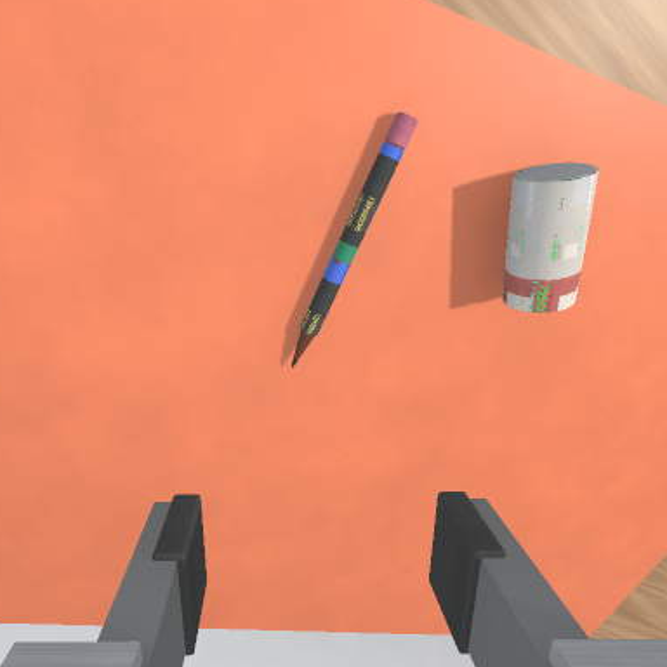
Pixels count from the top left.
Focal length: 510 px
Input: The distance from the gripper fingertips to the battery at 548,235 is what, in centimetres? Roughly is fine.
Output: Close to 18 centimetres.
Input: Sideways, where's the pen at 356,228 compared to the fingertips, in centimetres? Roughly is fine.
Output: 3 centimetres to the right, roughly.
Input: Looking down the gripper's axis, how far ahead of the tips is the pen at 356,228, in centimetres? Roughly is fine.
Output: Still 13 centimetres.
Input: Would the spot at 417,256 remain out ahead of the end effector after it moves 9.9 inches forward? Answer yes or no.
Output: no
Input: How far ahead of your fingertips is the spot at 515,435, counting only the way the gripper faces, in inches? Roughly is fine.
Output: 8 inches in the pointing direction.
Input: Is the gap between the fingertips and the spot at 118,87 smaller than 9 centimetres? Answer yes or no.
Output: no
